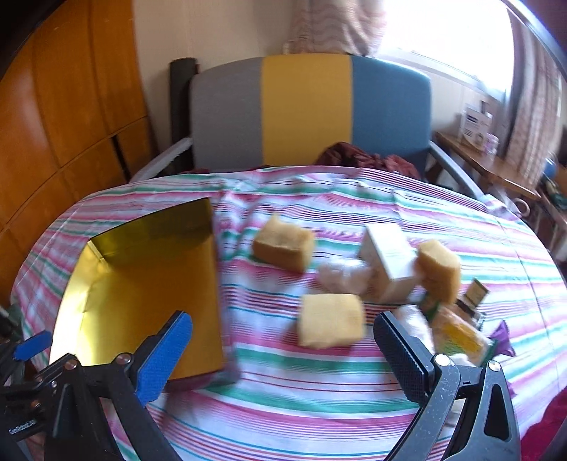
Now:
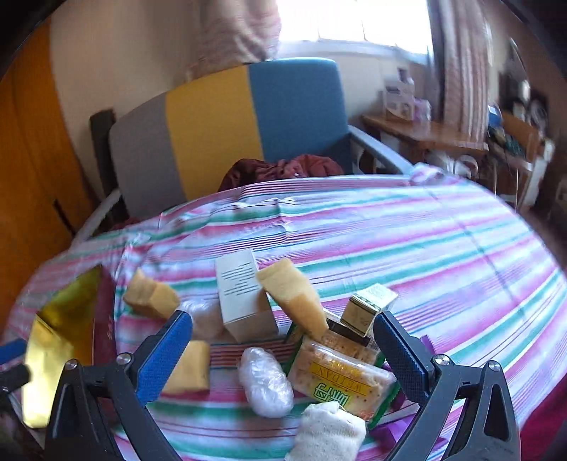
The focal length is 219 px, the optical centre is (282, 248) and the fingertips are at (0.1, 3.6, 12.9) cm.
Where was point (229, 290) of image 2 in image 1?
[389, 253]
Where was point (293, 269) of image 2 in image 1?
[444, 247]
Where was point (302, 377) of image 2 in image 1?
[435, 335]
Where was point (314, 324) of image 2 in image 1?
[455, 293]
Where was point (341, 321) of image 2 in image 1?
[462, 296]
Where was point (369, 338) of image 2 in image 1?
[474, 312]
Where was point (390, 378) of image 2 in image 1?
[489, 341]
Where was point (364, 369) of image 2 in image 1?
[477, 333]
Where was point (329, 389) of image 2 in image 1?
[454, 346]
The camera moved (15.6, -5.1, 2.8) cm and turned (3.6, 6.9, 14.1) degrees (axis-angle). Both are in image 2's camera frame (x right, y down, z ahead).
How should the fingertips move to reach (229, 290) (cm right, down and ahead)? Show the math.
In image 1: (389, 253)
Lens distortion: too large to triangulate
Depth ≈ 22.8 cm
Right of the camera ≈ -5.7 cm
Down from the camera ≈ 4.5 cm
From the fingertips = (right, down, depth) - fingertips = (-5.7, 4.5, 22.8) - (0.1, 3.6, 12.9) = (-5.8, 0.9, 9.9) cm
Would closing now pinch that exact spot? no
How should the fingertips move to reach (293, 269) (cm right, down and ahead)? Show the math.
In image 1: (444, 247)
Lens distortion: too large to triangulate
Depth ≈ 20.5 cm
Right of the camera = (x - centre x) × depth / focal length = (293 - 282) × 20.5 / 219 = 1.0 cm
Down from the camera = (y - centre y) × depth / focal length = (269 - 248) × 20.5 / 219 = 2.0 cm
From the fingertips = (right, down, depth) - fingertips = (1.0, 2.0, 20.5) - (0.1, 3.6, 12.9) = (0.9, -1.6, 7.6) cm
Would closing now pinch that exact spot? no
